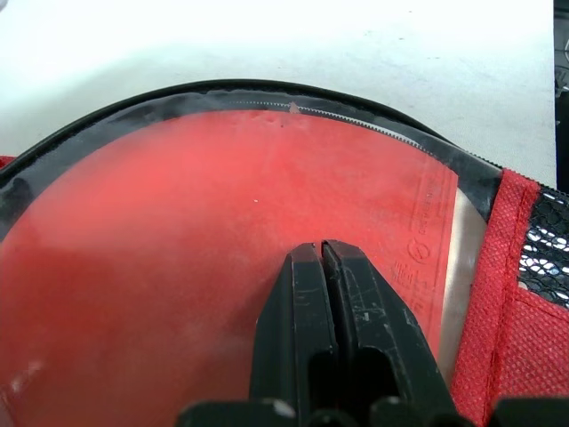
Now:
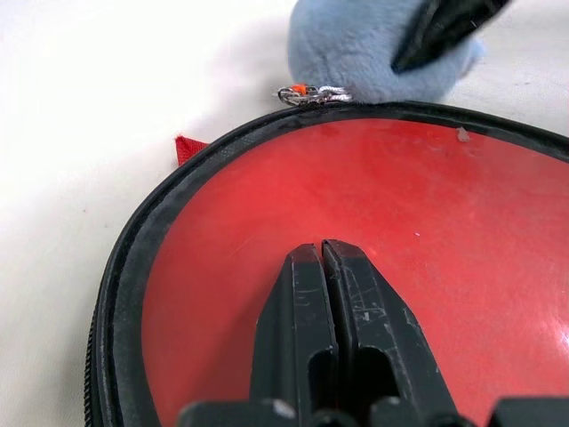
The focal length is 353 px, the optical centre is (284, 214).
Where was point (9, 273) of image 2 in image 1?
out of view
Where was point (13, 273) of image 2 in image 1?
out of view
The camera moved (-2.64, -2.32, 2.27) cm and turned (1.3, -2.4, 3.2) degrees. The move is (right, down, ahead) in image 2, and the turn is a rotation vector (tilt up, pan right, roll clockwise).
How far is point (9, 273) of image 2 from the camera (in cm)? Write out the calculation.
Match in image 1: out of view, so can't triangulate
Depth by eye ≈ 13.0 cm
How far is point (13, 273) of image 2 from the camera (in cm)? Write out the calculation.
Match in image 1: out of view, so can't triangulate
Depth by eye ≈ 13.0 cm
